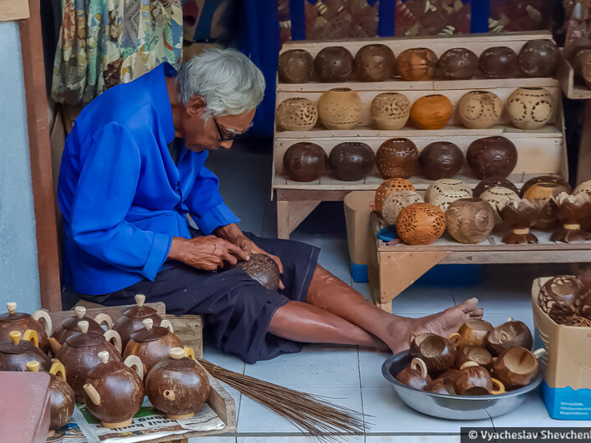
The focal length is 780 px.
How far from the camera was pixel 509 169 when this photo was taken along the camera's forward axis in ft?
14.9

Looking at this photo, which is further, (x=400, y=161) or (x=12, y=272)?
(x=400, y=161)

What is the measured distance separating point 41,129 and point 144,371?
42.5 inches

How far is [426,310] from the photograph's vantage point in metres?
3.90

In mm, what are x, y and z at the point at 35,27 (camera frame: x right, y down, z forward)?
(-954, -711, 2895)

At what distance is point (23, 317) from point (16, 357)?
0.29m

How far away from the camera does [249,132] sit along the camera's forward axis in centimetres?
694

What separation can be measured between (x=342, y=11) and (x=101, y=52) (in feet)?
9.72

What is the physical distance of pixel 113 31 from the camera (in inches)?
143

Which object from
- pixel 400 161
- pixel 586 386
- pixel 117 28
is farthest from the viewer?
pixel 400 161

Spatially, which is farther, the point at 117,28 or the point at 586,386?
the point at 117,28

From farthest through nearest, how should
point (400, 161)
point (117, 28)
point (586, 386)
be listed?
point (400, 161)
point (117, 28)
point (586, 386)

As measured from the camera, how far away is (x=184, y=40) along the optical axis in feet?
21.1

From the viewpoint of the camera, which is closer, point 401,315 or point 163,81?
point 163,81

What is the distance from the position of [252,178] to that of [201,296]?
120 inches

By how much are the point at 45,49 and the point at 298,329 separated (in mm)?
1902

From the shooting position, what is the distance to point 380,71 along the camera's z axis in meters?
4.95

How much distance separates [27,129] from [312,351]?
1.53m

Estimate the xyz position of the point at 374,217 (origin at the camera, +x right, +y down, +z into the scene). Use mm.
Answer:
(416, -22, 4130)

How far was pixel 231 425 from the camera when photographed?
2.30 m

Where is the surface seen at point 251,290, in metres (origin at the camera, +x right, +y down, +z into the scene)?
(-0.19, 0.29, 3.34)

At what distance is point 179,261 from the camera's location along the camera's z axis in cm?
338

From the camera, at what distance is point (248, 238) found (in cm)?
386
